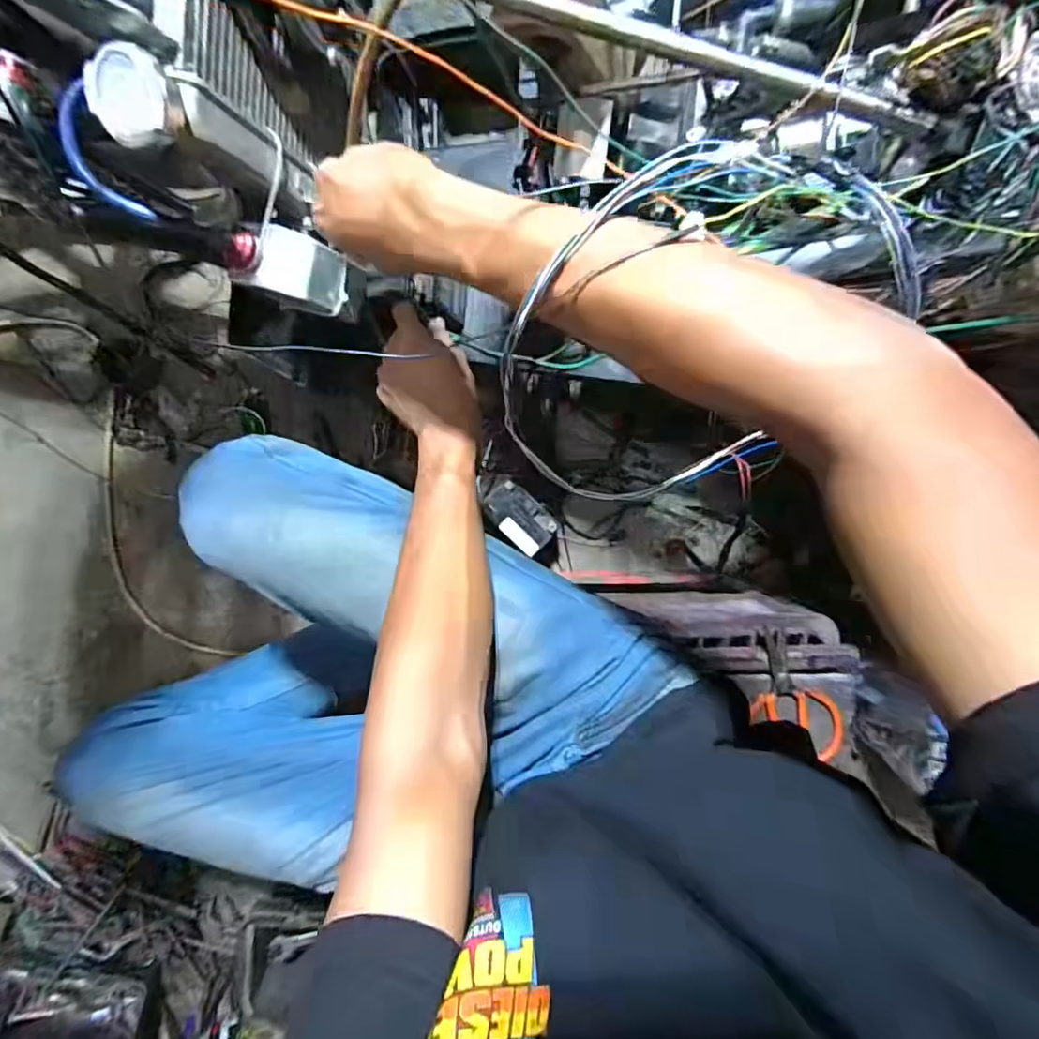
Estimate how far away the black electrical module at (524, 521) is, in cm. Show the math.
Edges: (481, 491), (555, 554)
True size ≈ 14.4 cm
Size in pixels = √((555 - 481)² + (554 - 491)²) = 97 px
Focal length ≈ 550 px
Depth = focal length × true size / size in pixels = 550 × 14.4 / 97 = 81.6 cm
